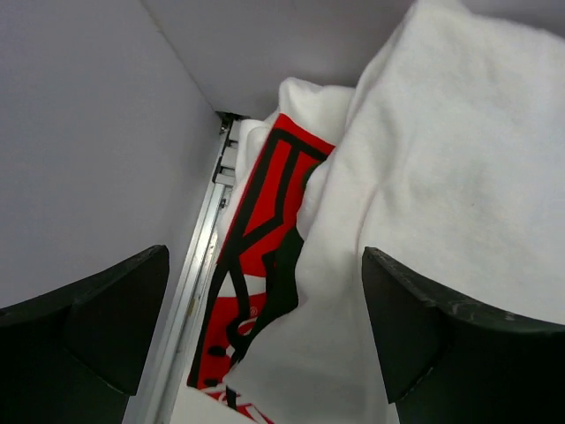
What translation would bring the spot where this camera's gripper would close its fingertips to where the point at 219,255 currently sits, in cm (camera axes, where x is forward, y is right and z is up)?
(4.6, -2.6, -0.6)

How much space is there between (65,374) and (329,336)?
0.372 feet

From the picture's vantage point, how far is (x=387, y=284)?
114mm

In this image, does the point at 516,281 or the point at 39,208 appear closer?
the point at 516,281

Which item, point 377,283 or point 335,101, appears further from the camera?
point 335,101

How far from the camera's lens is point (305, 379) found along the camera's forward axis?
0.550 ft

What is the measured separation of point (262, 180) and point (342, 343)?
3.95 inches

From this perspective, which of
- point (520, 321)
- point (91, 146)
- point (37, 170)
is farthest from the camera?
point (91, 146)

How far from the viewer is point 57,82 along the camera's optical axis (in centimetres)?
17.1

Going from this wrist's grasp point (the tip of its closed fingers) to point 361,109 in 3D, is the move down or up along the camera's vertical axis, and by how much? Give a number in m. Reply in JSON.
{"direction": "up", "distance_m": 0.066}

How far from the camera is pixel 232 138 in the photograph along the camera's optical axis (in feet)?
1.12

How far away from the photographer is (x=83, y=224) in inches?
8.25

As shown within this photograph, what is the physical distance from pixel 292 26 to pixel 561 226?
17.0cm

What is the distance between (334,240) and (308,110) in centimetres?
10.2

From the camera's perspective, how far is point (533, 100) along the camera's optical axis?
15.4cm

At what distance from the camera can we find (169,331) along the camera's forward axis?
12.33 inches

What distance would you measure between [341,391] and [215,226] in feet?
0.67

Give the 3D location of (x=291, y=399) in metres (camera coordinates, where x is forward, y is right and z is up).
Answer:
(0.173, 0.008, -0.092)

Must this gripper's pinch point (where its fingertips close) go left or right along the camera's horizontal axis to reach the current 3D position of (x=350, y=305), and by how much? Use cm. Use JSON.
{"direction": "right", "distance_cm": 4.0}

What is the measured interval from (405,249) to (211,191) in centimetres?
22.2

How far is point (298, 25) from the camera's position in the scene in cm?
19.7

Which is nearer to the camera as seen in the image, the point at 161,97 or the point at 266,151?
the point at 266,151

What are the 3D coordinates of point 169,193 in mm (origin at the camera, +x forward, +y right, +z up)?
(296, -91, 19)

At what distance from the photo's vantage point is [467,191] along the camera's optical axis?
15.5 centimetres

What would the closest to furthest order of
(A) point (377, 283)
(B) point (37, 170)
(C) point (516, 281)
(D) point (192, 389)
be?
(A) point (377, 283), (C) point (516, 281), (B) point (37, 170), (D) point (192, 389)

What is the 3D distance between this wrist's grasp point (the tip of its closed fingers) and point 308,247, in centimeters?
2.5

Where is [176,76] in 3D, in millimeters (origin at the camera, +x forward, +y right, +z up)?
(267, -77, 107)
